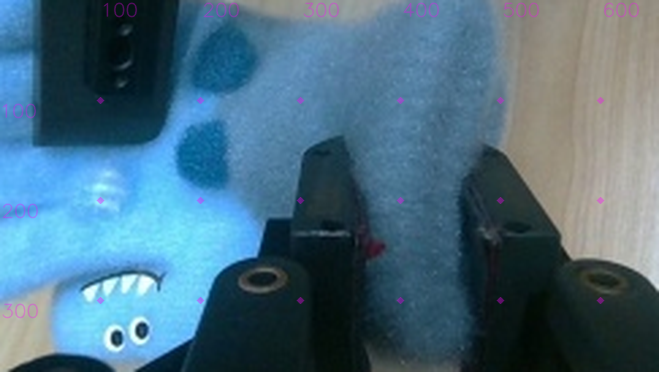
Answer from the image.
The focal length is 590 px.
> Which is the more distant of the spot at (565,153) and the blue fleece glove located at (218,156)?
the spot at (565,153)
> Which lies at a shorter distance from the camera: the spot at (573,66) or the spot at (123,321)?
the spot at (123,321)
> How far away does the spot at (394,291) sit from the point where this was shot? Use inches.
3.3 in
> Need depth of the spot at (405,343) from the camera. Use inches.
3.3 in
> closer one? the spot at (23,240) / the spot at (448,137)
the spot at (448,137)
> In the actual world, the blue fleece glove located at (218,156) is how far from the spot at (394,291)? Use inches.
1.6 in
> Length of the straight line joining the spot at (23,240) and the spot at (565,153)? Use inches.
6.4 in
